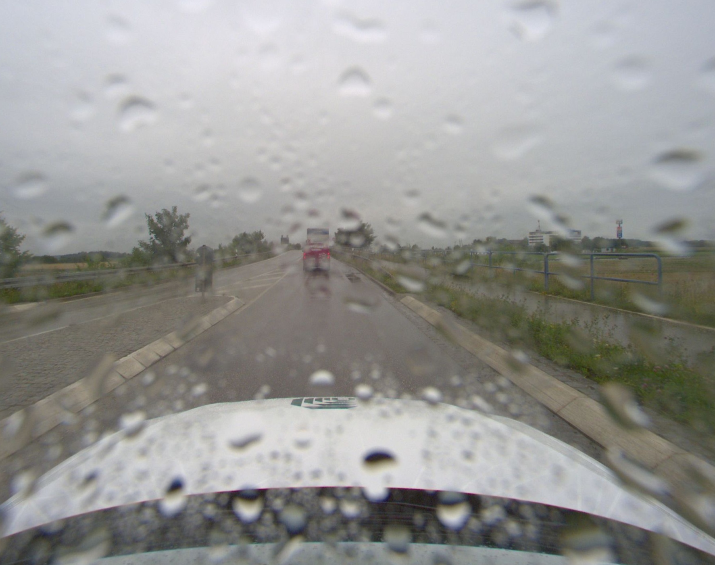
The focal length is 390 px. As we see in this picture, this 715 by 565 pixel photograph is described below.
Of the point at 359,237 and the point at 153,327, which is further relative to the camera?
the point at 359,237

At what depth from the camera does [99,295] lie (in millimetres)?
14297

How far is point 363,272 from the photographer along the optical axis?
2440 cm

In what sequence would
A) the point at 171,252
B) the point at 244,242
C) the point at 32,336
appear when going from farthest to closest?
the point at 244,242
the point at 171,252
the point at 32,336

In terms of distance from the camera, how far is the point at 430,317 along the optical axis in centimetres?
871

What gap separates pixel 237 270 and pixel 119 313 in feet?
69.1

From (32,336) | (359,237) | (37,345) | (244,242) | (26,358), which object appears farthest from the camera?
(359,237)

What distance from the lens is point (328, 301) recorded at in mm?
25712

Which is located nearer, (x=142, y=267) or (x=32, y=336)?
(x=32, y=336)

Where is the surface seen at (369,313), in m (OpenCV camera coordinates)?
(0.25, 0.71, 9.51)

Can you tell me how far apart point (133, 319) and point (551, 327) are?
7.66 metres

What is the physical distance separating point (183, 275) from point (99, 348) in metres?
18.2

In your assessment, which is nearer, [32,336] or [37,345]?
[37,345]

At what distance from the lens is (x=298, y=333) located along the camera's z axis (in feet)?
24.2

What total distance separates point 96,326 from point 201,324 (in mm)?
1897

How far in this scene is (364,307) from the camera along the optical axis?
10521 millimetres

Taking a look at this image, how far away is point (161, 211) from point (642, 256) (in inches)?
1247

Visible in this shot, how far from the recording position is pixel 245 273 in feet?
83.6

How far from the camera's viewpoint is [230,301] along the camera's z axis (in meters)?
10.6

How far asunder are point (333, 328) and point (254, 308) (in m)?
3.47

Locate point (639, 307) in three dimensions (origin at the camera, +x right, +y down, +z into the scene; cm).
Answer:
(580, 46, 885)

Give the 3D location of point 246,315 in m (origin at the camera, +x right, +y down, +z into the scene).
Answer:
(-2.66, 0.78, 9.16)

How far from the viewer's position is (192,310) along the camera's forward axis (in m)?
9.00
